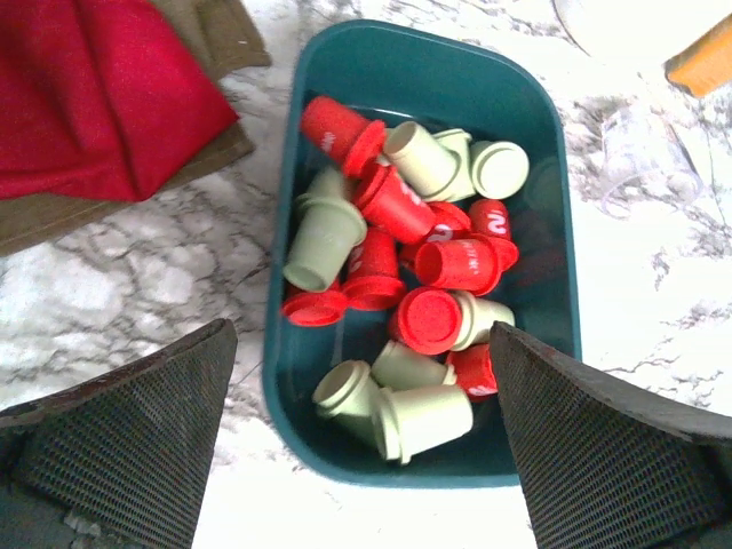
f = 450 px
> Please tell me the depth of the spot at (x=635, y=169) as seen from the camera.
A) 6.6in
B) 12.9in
B
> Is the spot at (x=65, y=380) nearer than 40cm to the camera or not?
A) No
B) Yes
B
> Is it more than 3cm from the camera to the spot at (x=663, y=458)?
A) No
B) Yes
B
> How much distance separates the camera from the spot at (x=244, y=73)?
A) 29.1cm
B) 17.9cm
A
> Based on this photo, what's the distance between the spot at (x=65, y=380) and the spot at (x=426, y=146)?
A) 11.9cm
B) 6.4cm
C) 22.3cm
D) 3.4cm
C
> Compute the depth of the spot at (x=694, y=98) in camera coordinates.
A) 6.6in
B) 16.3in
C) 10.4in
B
